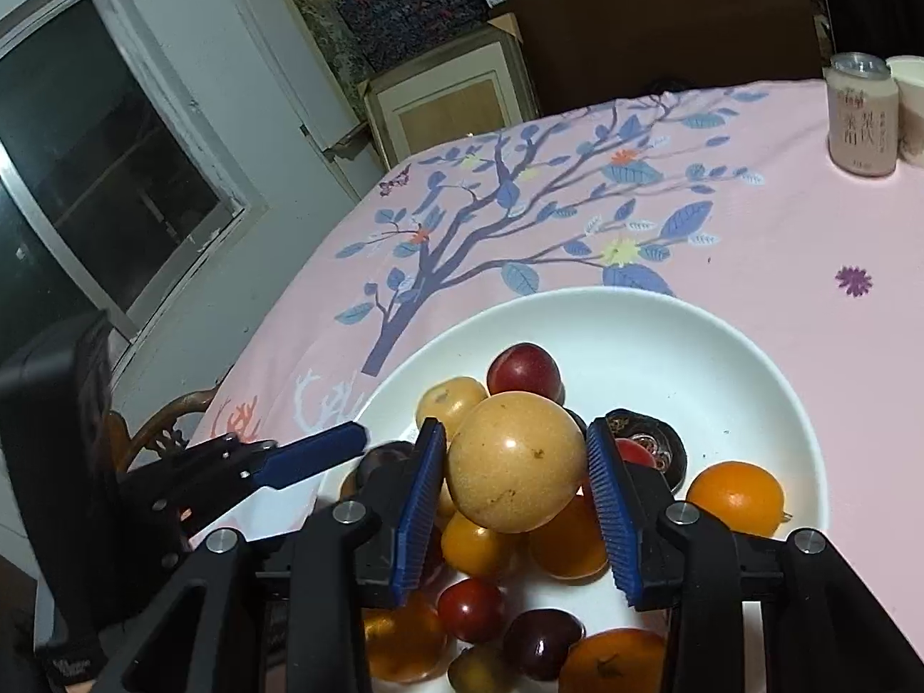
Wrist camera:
Which is it for the dark fruit seen at (540, 639) to reach the plate seen at (647, 352): farther from the camera, or closer to it? Farther
With the gripper fingers opening to 1 centimeter, is the round yellow fruit seen at (515, 458) too wide to fit between them? Yes
From where the camera sits, is the round yellow fruit seen at (515, 458) closer or farther than the plate seen at (647, 352)? Closer
On screen, must the dark fruit seen at (540, 639) move down or up to reach the plate seen at (647, 352)? Up
